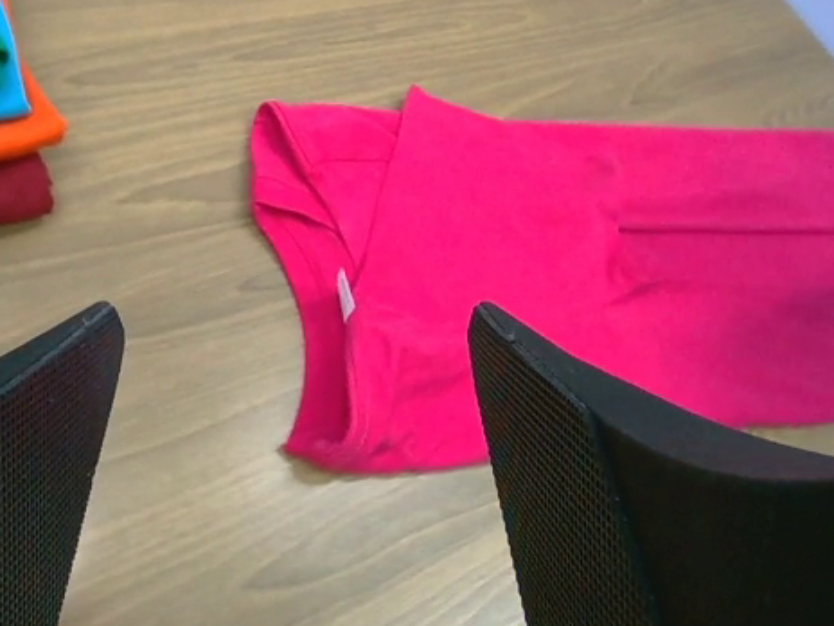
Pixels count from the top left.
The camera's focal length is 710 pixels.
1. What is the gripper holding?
Nothing, it looks empty.
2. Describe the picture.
A bright pink garment lies partly folded on a wooden surface between two dark gripper fingers, with a stack of colourful folded cloth at the left edge.
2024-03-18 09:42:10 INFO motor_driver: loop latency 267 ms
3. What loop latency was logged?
The logged loop latency was 267 ms.
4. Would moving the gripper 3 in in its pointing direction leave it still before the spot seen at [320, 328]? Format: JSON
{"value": true}
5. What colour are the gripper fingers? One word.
Black
